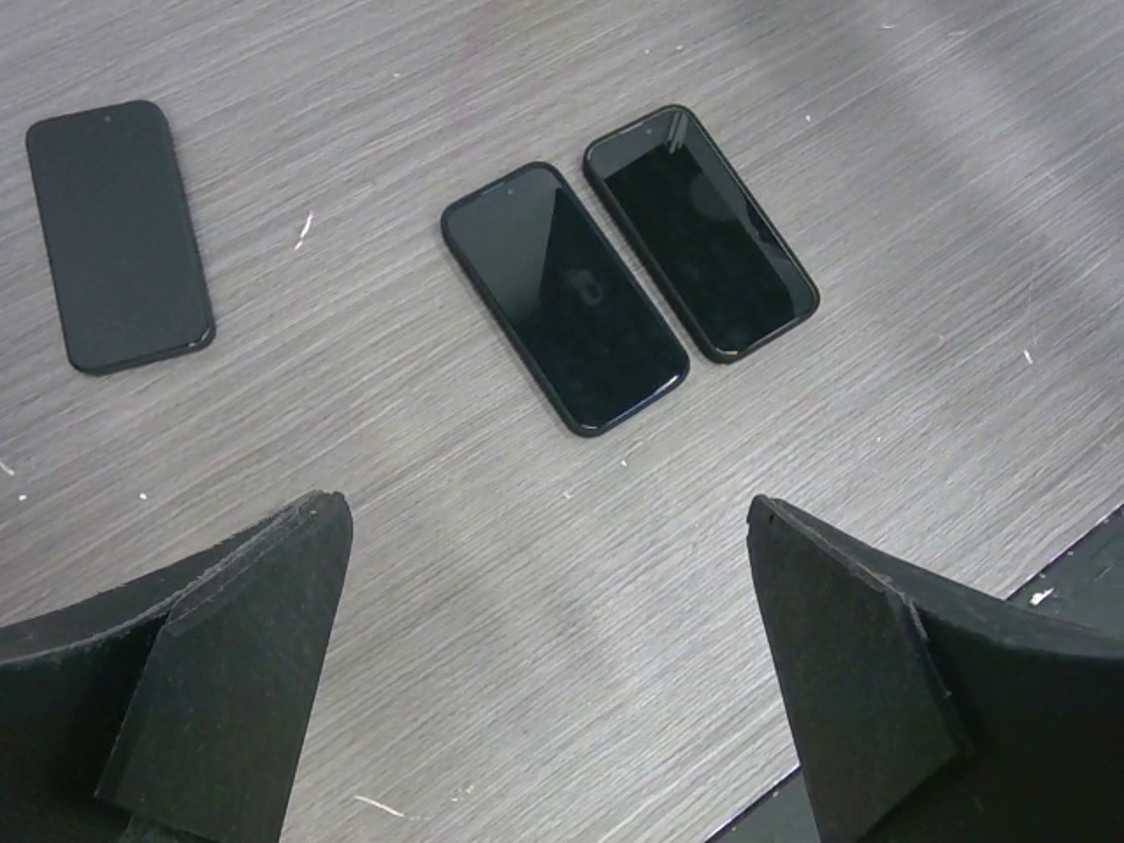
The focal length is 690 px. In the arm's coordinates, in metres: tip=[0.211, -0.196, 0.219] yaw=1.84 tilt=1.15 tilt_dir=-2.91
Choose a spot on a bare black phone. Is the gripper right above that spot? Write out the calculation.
Bare black phone: at (696, 227)
Going straight down, the gripper lands at: (516, 570)
Offset right in the picture ≈ 0.097 m
Offset up in the picture ≈ 0.188 m
Picture right, in the arm's axes = (cos(yaw), sin(yaw)) = (cos(1.84), sin(1.84)) = (-0.266, 0.964)
Picture up, in the arm's axes = (-sin(yaw), cos(yaw)) = (-0.964, -0.266)
Move = offset right * picture right + offset up * picture up = 0.097 * (-0.266, 0.964) + 0.188 * (-0.964, -0.266) = (-0.207, 0.043) m
New position = tip + move = (0.211, -0.196) + (-0.207, 0.043) = (0.004, -0.153) m
Distance to move = sqrt((-0.207)^2 + 0.043^2) = 0.211 m
Lined up (within 0.02 m)? 0.211 >= 0.02, so no
